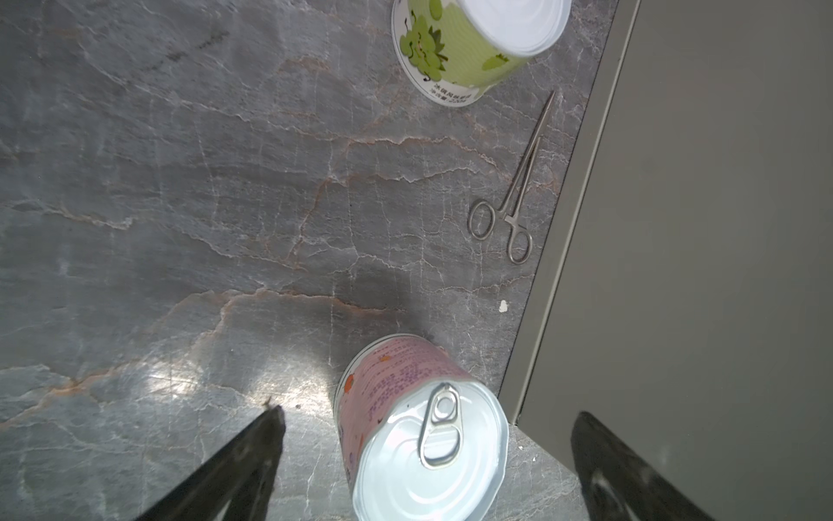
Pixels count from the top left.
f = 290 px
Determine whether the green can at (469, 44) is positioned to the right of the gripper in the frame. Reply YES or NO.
YES

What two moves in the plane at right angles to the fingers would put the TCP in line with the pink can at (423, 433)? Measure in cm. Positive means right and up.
[0, -3]

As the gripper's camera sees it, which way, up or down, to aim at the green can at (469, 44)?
up

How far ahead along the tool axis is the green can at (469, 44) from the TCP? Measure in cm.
10

